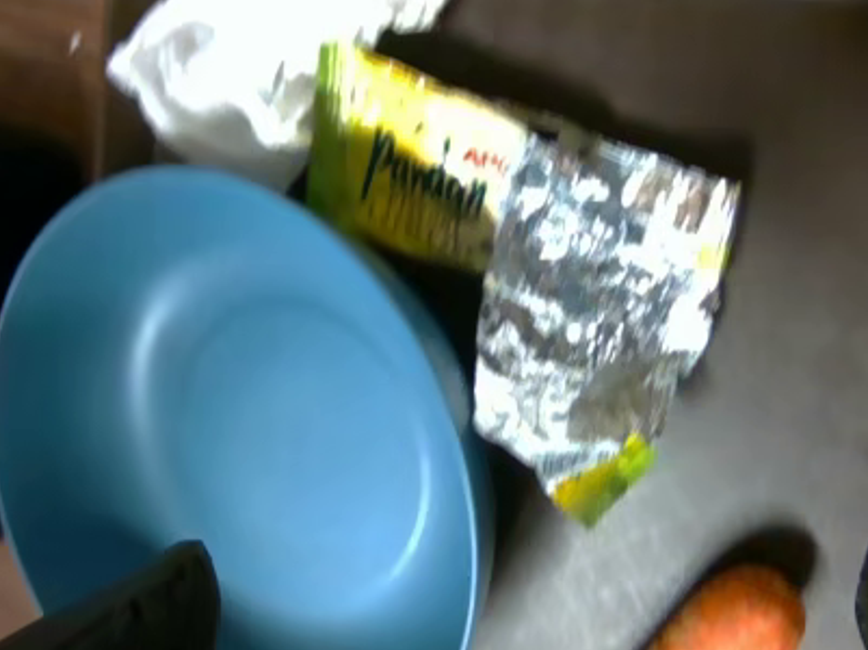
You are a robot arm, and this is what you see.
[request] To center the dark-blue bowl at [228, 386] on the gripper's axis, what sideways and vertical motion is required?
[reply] Left 115 millimetres / down 56 millimetres.
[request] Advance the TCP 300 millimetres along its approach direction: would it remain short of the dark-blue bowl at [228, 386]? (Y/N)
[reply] N.
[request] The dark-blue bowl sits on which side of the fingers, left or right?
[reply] left
